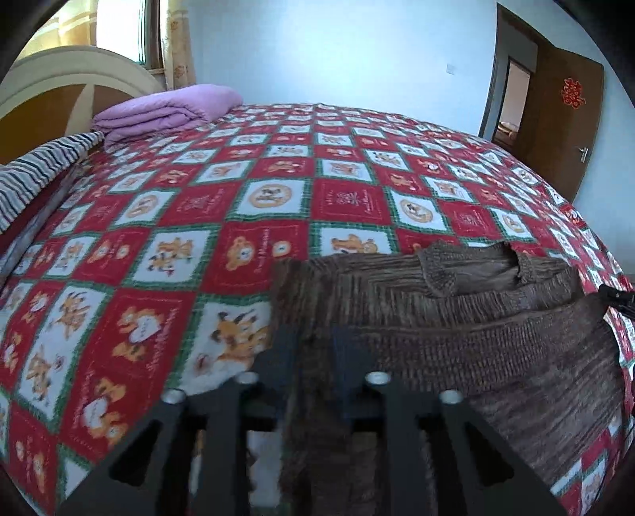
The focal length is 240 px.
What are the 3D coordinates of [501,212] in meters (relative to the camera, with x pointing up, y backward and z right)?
(0.102, -0.320, 0.335)

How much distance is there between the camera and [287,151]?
42.2 cm

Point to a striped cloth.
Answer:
[36,171]

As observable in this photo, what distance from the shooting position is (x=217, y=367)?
0.484 feet

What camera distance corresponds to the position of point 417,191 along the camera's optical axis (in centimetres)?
34.6

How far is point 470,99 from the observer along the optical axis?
138.4 centimetres

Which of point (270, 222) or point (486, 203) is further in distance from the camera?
point (486, 203)

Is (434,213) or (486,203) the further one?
(486,203)

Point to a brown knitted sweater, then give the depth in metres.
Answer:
[457, 318], 0.180 metres

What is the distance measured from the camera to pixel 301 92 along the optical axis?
1.483 meters

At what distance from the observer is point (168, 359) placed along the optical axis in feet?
0.482

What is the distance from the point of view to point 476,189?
373 millimetres

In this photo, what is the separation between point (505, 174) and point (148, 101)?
118.5 centimetres

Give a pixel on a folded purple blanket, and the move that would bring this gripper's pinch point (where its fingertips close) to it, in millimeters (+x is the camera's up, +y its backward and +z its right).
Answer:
(167, 109), offset (552, -422, -460)

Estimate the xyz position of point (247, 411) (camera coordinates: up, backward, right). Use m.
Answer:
(-0.047, -0.069, -0.021)

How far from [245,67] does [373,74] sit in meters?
0.976

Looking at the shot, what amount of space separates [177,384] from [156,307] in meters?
0.076

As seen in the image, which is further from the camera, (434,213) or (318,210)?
(434,213)

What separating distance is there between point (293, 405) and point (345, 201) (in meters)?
0.238

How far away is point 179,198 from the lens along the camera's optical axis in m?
0.296
